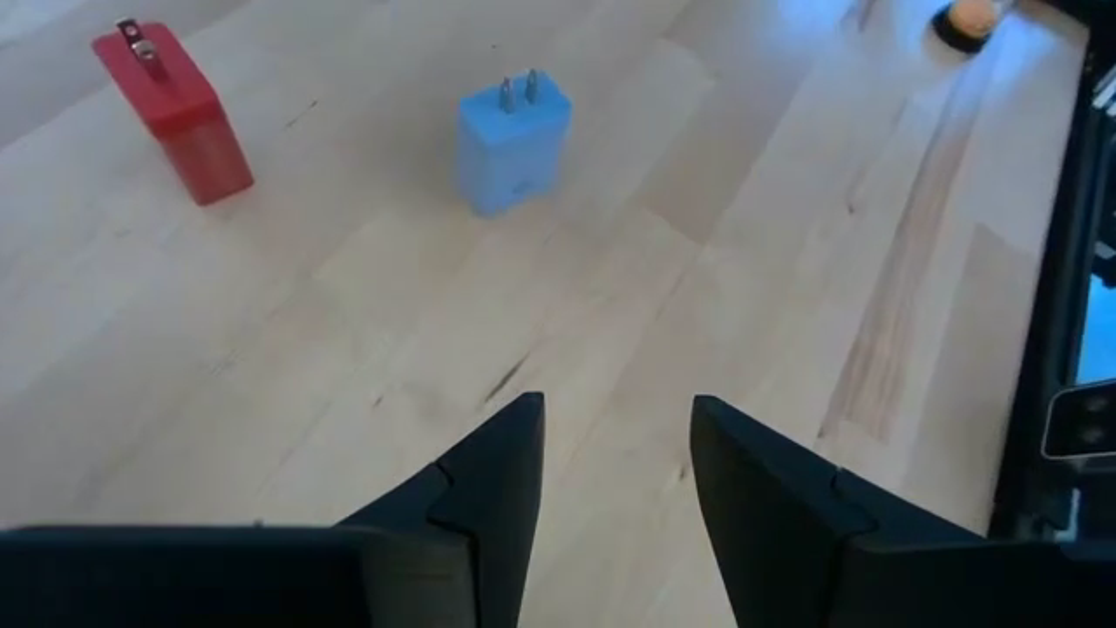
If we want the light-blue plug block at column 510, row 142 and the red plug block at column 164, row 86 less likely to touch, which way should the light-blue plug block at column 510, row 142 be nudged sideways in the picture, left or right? Right
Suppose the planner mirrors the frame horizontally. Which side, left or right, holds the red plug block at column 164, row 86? Right
